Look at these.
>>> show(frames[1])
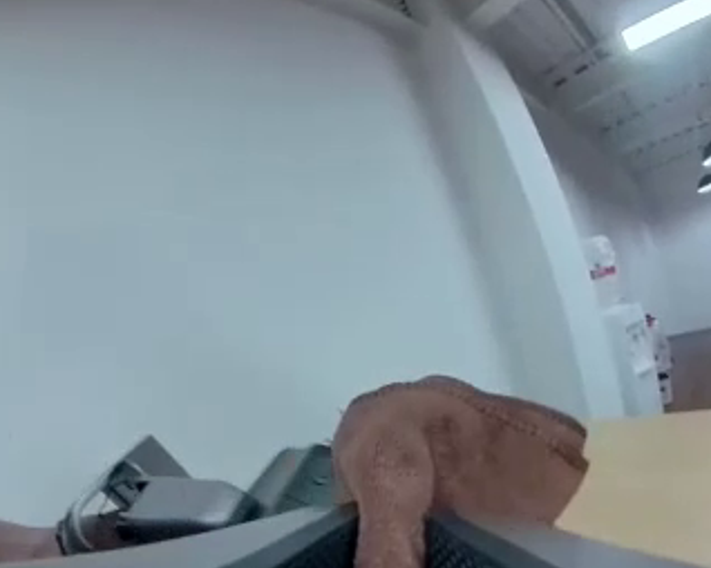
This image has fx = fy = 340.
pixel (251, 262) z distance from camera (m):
0.81
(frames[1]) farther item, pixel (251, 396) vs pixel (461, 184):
pixel (461, 184)
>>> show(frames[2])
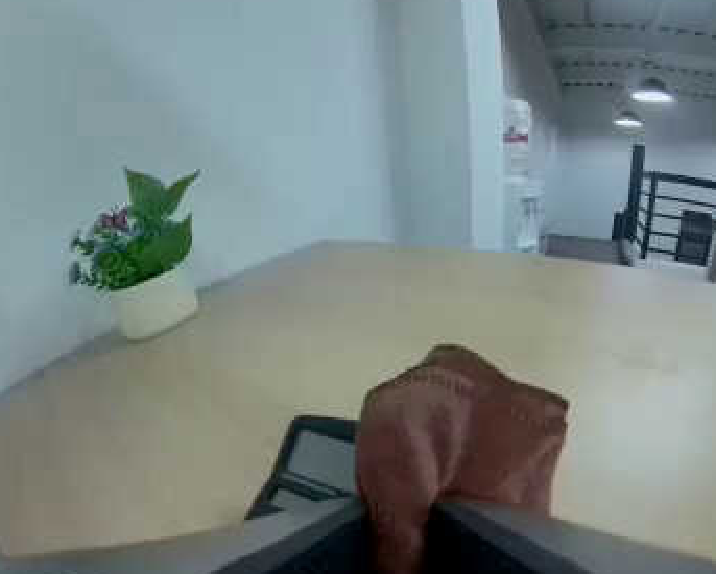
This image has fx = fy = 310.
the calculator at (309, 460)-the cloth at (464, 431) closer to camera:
cloth
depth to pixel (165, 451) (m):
0.21
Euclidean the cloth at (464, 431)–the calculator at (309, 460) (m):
0.08
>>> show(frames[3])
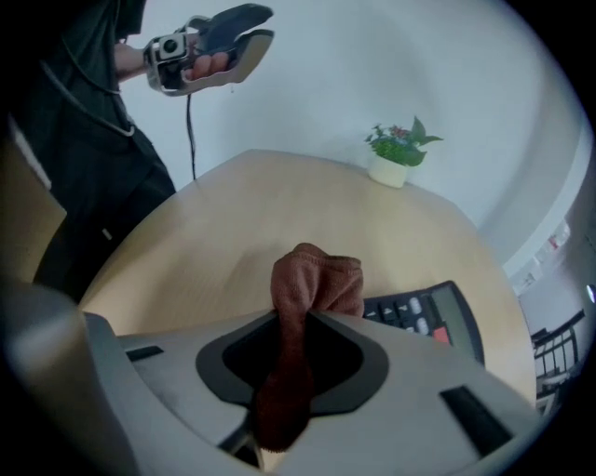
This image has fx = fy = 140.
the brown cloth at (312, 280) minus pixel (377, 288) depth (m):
-0.04
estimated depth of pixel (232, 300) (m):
0.12
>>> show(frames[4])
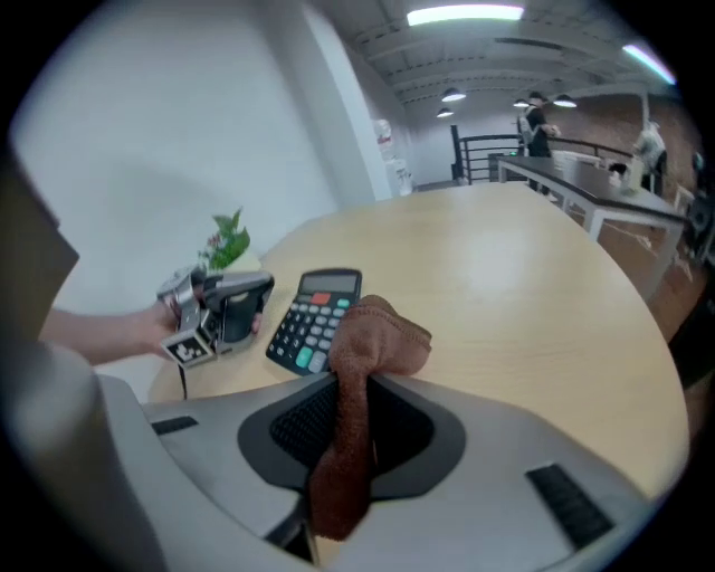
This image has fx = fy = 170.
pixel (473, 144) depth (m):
2.21
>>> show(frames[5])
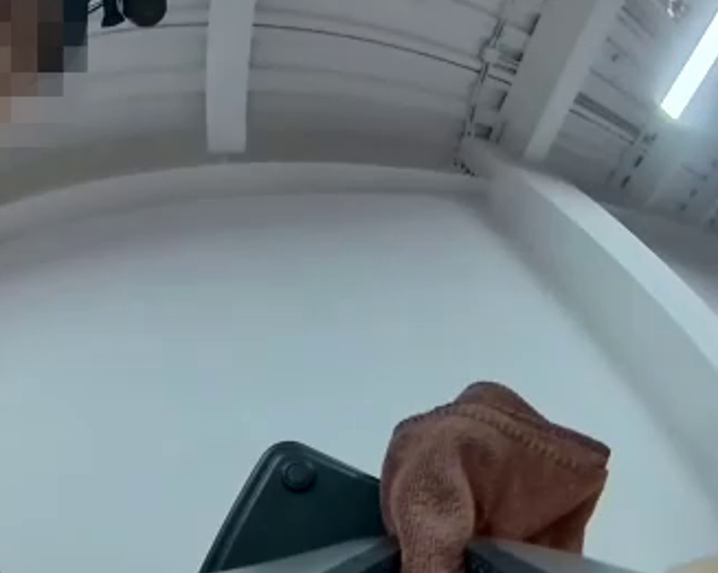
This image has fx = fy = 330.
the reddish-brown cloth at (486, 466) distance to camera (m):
0.09
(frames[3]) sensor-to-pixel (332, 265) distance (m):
0.11
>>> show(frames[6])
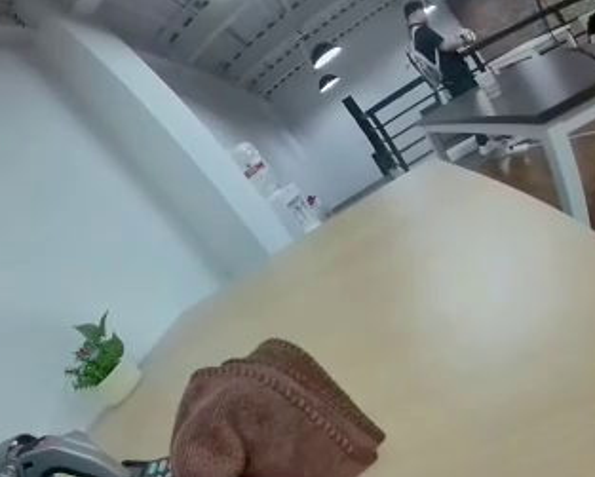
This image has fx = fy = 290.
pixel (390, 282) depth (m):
0.39
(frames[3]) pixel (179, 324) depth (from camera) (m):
0.09
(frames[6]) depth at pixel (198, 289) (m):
1.26
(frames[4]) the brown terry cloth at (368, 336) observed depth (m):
0.11
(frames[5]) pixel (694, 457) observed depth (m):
0.66
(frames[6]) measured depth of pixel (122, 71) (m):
1.34
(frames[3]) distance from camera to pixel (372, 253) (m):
0.18
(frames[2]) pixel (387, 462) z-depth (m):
0.09
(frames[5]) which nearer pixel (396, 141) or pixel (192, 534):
pixel (192, 534)
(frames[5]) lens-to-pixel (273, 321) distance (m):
0.90
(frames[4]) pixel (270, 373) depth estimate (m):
0.20
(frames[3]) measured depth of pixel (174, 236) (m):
0.16
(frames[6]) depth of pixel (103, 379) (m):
0.53
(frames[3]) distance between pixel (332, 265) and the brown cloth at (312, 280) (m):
0.02
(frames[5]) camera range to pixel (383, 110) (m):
1.71
